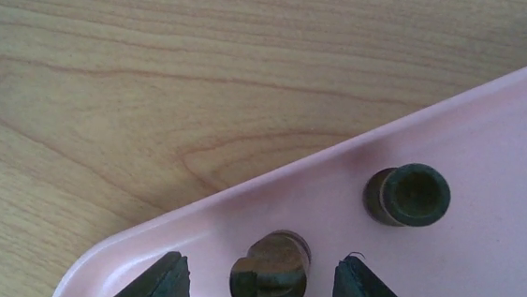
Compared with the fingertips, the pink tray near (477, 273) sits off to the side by 6 centimetres right.
